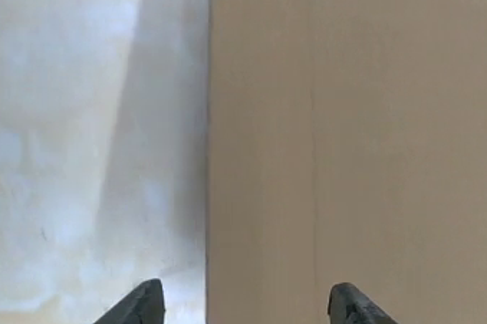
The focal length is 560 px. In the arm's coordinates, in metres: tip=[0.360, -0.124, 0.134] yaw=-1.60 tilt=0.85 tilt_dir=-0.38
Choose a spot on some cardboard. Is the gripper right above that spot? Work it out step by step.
Cardboard: pixel (458, 88)
Going straight down, the gripper lands at: (165, 246)
Gap right in the image ≈ 0.142 m
Gap up in the image ≈ 0.075 m
Image right, in the arm's axes = (cos(yaw), sin(yaw)) = (cos(-1.60), sin(-1.60)) = (-0.029, -1.000)
Image up, in the arm's axes = (-sin(yaw), cos(yaw)) = (1.000, -0.029)
Move = gap right × image right + gap up × image up = 0.142 × (-0.029, -1.000) + 0.075 × (1.000, -0.029) = (0.071, -0.144) m
New position = tip + move = (0.360, -0.124) + (0.071, -0.144) = (0.431, -0.268) m
Distance to move = √(0.071² + (-0.144)²) = 0.161 m
Lined up (within 0.02 m)? 0.161 ≥ 0.02, so no
